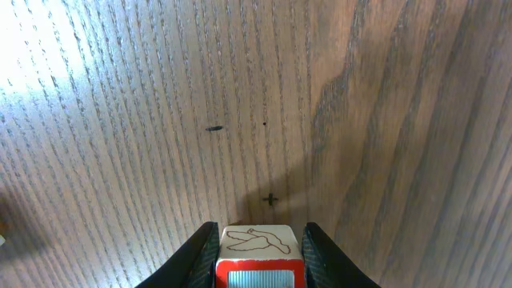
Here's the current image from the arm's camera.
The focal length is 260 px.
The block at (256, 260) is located 1.2 cm from the end effector's fingertips.
